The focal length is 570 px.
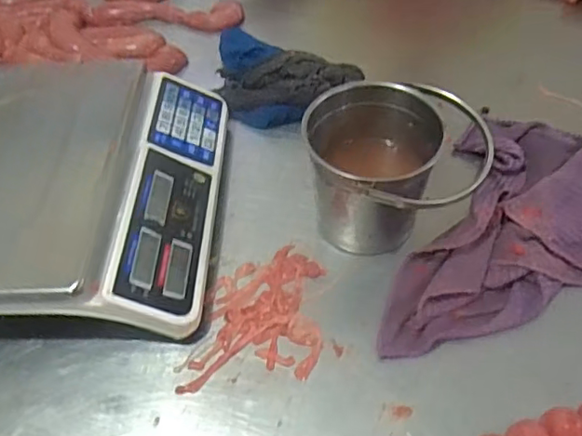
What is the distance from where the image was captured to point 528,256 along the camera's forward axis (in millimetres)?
571

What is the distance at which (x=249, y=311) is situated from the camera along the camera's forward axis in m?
0.568

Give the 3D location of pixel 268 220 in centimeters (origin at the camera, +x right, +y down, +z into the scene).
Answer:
(-2.6, 0.3, 65.5)

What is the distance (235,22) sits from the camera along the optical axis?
876 mm

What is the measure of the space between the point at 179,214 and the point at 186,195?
2.7 centimetres

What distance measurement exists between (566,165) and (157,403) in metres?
0.498

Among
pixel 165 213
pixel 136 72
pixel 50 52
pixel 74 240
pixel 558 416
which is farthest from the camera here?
pixel 50 52

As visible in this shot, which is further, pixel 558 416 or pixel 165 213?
pixel 165 213

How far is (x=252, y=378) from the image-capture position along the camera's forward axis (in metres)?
0.530

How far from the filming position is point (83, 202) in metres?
0.552

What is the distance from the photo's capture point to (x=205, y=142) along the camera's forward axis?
2.181 ft

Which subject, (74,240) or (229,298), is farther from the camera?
(229,298)

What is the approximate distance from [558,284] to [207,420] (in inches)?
14.11

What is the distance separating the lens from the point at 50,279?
49.6 cm

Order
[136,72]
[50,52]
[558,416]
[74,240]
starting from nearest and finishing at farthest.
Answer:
[558,416] < [74,240] < [136,72] < [50,52]

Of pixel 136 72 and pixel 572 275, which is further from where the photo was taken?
pixel 136 72

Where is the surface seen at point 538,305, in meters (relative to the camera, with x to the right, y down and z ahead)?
(0.238, 0.084, 0.550)

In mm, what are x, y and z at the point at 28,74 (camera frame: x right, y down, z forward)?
(-307, -168, 672)

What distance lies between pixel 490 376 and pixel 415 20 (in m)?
0.622

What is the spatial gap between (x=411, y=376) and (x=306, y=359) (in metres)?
0.096

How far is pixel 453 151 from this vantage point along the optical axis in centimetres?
69.4

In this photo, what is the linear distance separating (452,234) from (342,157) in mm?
141

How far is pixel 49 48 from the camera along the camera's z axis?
0.818m
